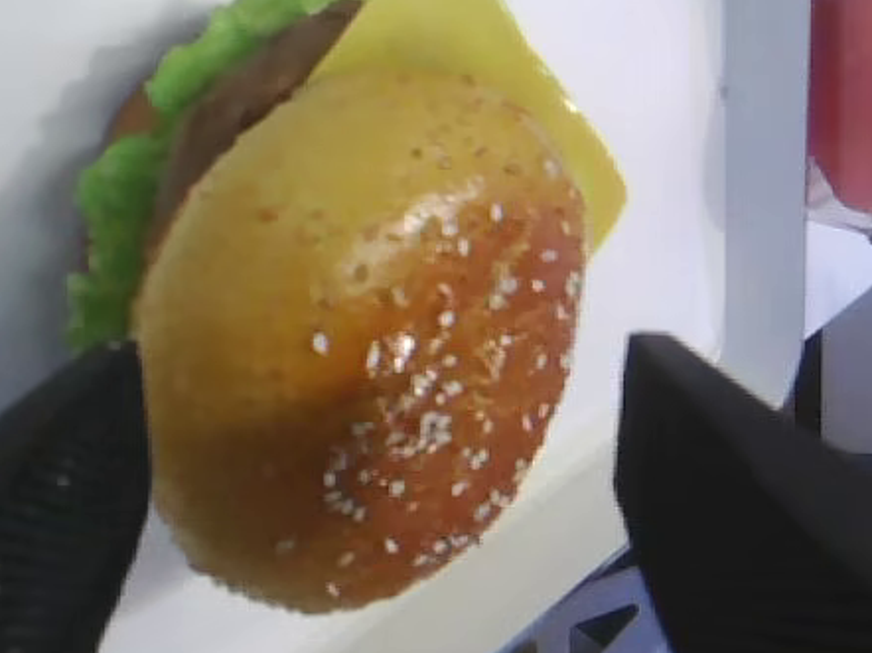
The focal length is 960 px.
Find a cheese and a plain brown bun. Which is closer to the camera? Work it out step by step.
Cheese: pixel (436, 16), depth ≈ 16.6 cm
Plain brown bun: pixel (358, 308), depth ≈ 13.2 cm
Compare the depths: 13.2 < 16.6
Answer: plain brown bun
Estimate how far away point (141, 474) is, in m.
0.117
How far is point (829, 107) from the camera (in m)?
0.323
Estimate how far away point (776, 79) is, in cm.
31.8
